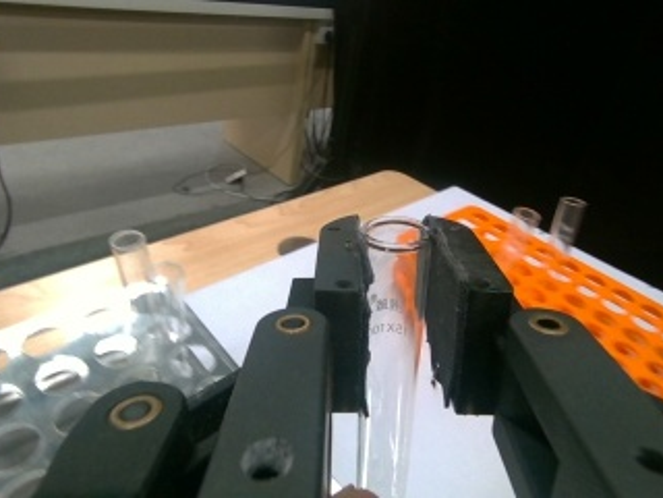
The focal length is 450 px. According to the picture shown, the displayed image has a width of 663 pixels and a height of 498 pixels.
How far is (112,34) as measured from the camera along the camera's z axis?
4.175 ft

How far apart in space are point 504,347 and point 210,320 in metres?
0.280

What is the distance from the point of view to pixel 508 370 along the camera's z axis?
0.073 meters

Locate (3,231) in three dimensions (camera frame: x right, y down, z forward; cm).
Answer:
(-104.2, -5.6, 144.1)

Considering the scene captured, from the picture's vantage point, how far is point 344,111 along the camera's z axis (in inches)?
55.59

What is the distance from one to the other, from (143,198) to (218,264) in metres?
1.502

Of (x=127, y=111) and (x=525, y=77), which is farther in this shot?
(x=127, y=111)

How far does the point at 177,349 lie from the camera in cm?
20.8

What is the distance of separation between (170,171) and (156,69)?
63.8 cm

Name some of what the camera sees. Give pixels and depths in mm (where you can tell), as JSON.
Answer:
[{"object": "orange rack", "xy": [632, 312], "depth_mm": 328}, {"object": "metal rack", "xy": [61, 384], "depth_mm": 185}, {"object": "clear glass tube", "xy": [390, 343]}]

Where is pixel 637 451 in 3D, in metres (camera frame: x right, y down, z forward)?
(0.033, 0.022, 0.047)

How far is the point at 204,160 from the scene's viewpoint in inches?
82.42

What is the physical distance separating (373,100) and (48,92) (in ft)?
3.047

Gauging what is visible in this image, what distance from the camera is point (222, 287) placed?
0.358 metres

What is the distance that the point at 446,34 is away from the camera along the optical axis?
1.214 metres

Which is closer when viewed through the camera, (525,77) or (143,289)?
(143,289)

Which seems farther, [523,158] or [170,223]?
[170,223]

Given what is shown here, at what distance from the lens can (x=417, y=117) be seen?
137.0cm
